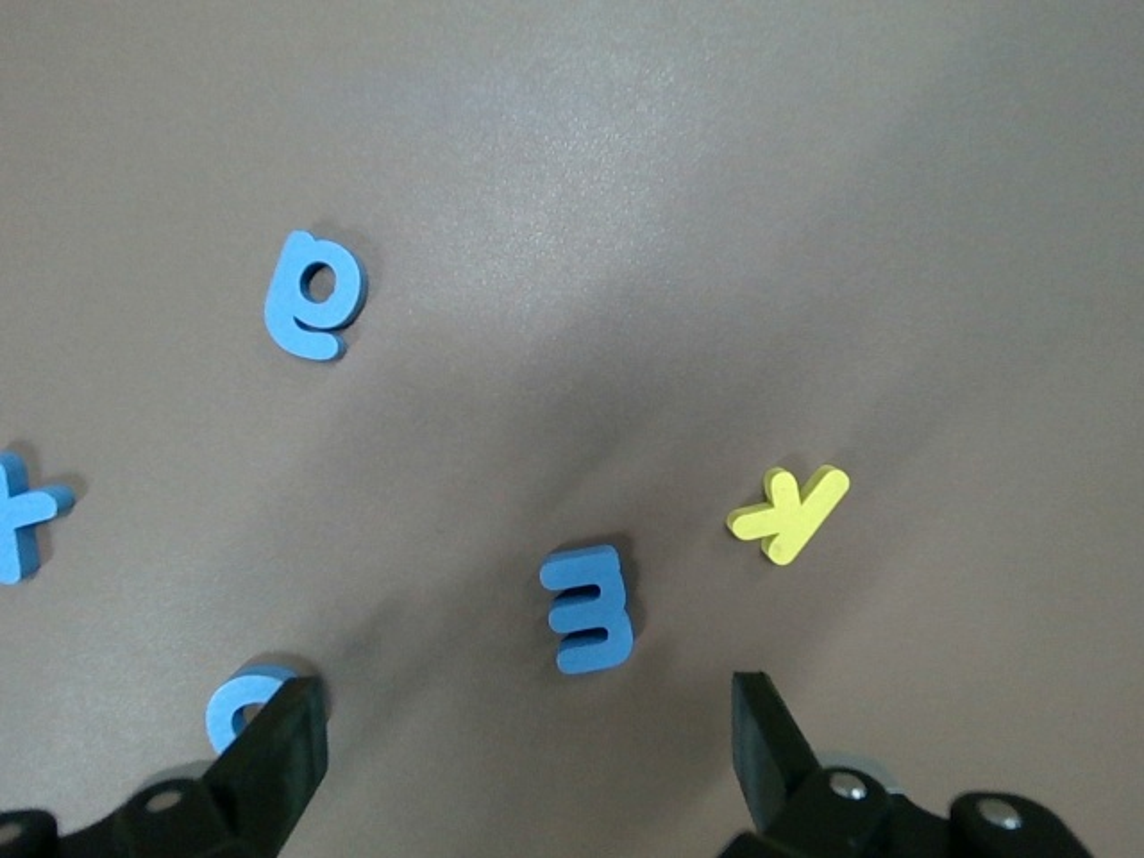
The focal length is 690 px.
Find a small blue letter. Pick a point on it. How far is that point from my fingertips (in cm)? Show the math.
Where the fingertips would meet: pixel (530, 683), depth ~ 16.4 cm
Small blue letter: pixel (299, 322), depth ~ 19.2 cm
Ahead = object depth - fingertip depth = 19.2 - 16.4 = 2.8 cm
Right of the fingertips ~ -6.6 cm
Down from the fingertips ~ -9.0 cm
Total distance = sqrt(ahead**2 + right**2 + down**2) = sqrt(2.8**2 + (-6.6)**2 + (-9.0)**2) = 11.5 cm
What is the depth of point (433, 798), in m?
0.219
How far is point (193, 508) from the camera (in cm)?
20.2
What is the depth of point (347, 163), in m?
0.189
